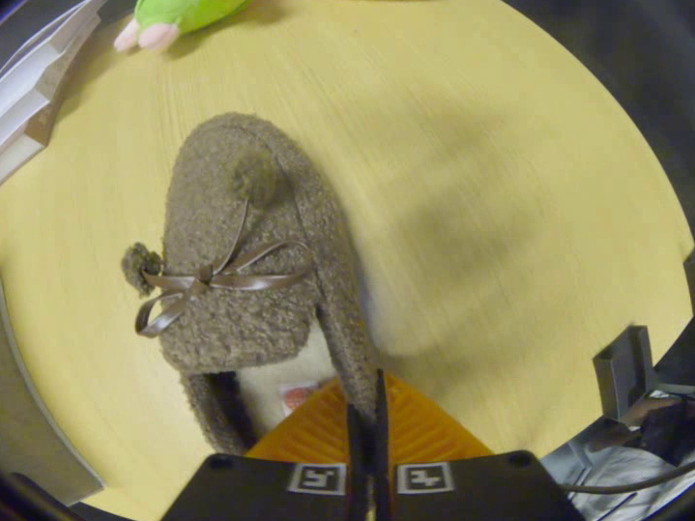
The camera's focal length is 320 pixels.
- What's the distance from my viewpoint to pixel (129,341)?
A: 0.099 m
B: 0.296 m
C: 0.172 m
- C: 0.172 m
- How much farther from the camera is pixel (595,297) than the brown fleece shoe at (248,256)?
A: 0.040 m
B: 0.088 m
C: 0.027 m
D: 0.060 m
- D: 0.060 m
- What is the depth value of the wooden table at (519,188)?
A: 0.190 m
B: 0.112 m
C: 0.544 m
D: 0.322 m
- A: 0.190 m
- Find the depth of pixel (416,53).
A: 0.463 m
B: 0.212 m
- B: 0.212 m
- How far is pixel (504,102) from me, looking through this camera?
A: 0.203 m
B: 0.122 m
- A: 0.203 m
